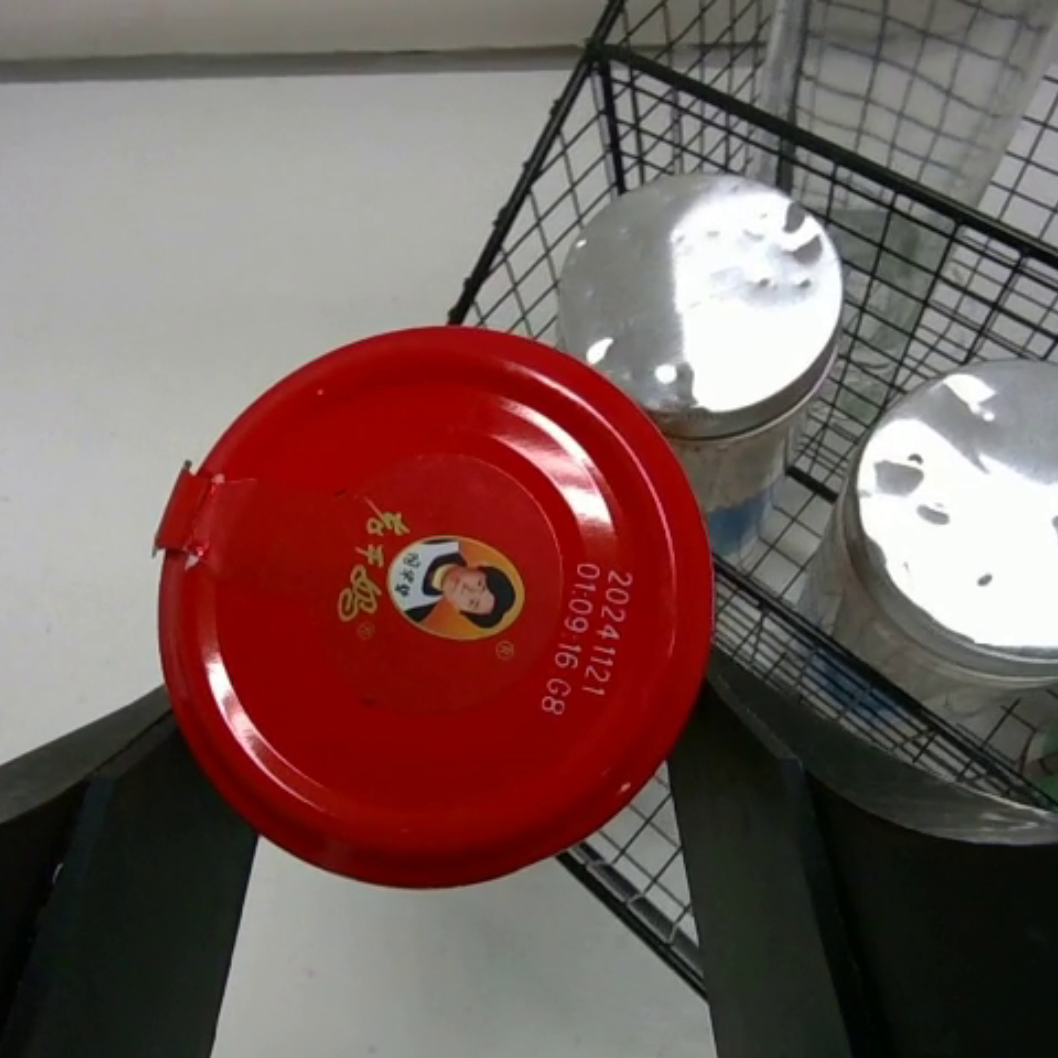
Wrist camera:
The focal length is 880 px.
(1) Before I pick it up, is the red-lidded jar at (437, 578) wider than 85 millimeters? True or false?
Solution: false
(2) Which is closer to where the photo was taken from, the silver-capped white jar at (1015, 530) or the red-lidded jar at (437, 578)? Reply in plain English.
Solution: The red-lidded jar is closer to the camera.
